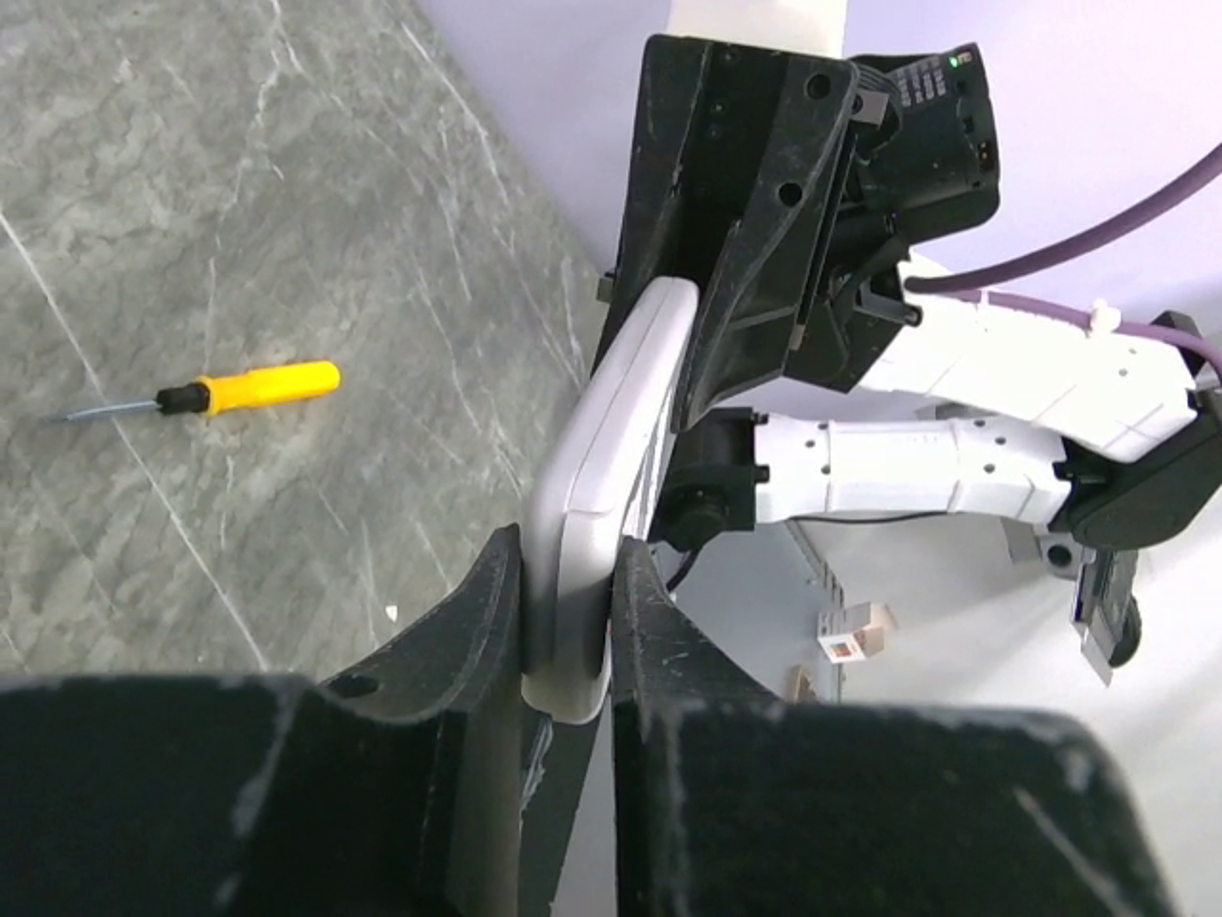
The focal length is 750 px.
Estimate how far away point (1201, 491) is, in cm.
42.7
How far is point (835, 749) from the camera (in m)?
0.033
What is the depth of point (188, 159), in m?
0.386
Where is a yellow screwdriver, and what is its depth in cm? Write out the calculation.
Pixel: (210, 396)
Edge pixels: (56, 417), (341, 377)
Span in pixels = sqrt((341 - 56)^2 + (417 - 377)^2) = 288 px
Physical span ≈ 13.5 cm
Distance = focal length * physical span / span in pixels = 750 * 13.5 / 288 = 35.2 cm
